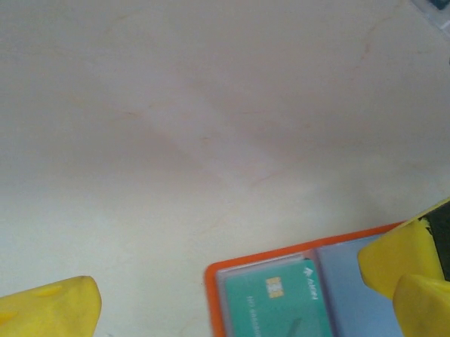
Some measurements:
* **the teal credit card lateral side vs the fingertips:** right
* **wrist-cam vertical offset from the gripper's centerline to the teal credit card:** 7.8 cm down
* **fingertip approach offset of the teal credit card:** 5.2 cm
